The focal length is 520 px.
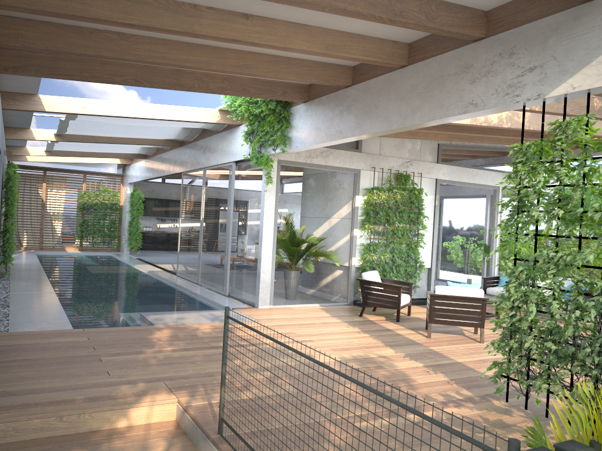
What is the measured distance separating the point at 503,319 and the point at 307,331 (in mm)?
3295

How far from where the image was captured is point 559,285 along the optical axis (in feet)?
13.9

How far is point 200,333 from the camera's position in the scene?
22.7 ft

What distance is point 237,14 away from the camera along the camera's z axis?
4971 millimetres

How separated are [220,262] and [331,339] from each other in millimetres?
4585

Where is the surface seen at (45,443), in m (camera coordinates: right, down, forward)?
(-1.86, 1.59, 3.81)

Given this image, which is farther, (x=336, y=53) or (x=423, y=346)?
(x=423, y=346)

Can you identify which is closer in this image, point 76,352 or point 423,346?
point 76,352

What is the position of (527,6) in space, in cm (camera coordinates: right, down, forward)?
(200, -193, 460)

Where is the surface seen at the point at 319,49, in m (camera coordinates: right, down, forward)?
(0.19, -1.83, 5.42)

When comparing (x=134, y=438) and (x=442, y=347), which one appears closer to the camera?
(x=134, y=438)

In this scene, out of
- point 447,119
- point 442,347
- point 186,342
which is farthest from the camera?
point 442,347

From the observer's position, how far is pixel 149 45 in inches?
224

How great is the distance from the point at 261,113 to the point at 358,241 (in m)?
3.11

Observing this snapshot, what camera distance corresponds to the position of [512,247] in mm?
4666

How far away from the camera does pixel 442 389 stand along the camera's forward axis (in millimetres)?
5082

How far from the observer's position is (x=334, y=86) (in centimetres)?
735

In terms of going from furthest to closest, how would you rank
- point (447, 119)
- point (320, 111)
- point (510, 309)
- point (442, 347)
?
point (320, 111) > point (442, 347) > point (447, 119) > point (510, 309)

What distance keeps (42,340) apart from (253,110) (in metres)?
4.75

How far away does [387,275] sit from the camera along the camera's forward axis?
33.8 ft

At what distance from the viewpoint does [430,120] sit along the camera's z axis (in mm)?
5583

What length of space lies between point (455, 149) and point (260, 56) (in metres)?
6.42

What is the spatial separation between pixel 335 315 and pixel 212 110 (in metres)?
4.52
